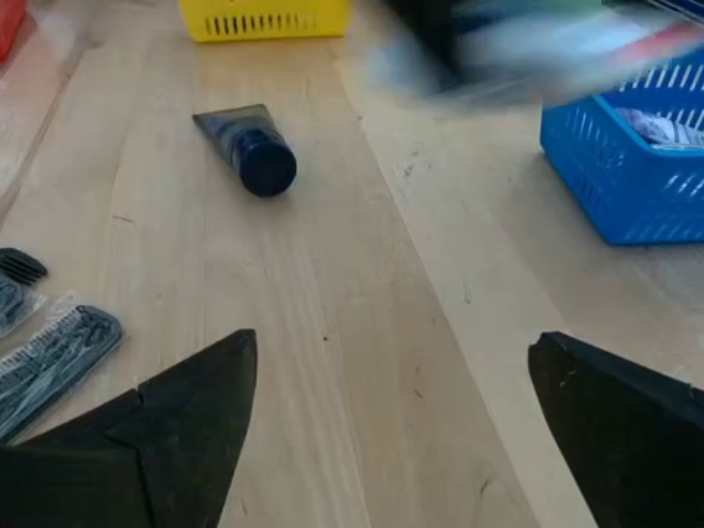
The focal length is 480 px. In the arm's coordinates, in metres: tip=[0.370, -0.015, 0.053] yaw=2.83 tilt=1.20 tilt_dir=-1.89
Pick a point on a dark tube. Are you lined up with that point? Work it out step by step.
Dark tube: pixel (250, 150)
Going straight down, the gripper lands at: (376, 469)
Error right in the picture ≈ -0.055 m
Error up in the picture ≈ 0.139 m
Picture right, in the arm's axes = (cos(yaw), sin(yaw)) = (cos(2.83), sin(2.83)) = (-0.952, 0.307)
Picture up, in the arm's axes = (-sin(yaw), cos(yaw)) = (-0.307, -0.952)
Move = error right * picture right + error up * picture up = -0.055 * (-0.952, 0.307) + 0.139 * (-0.307, -0.952) = (0.010, -0.149) m
New position = tip + move = (0.370, -0.015) + (0.010, -0.149) = (0.380, -0.164) m
Length of the move = sqrt(0.010^2 + (-0.149)^2) = 0.149 m
Lined up (within 0.02 m)? 0.149 >= 0.02, so no
